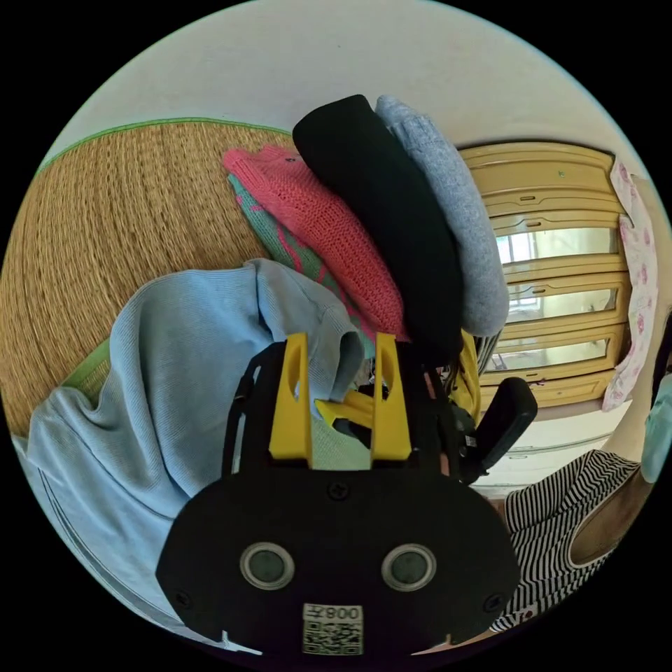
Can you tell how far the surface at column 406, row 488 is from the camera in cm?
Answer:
4.6 centimeters
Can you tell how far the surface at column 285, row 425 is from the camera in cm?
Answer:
7.1 centimeters
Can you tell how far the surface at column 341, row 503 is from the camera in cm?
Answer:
4.3 centimeters
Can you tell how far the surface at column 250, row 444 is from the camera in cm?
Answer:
6.4 centimeters
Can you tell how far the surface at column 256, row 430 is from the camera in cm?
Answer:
6.9 centimeters
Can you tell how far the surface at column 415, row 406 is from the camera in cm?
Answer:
7.8 centimeters
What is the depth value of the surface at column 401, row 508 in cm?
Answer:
4.1 centimeters
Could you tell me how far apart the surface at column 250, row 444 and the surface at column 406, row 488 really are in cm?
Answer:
5.6 centimeters
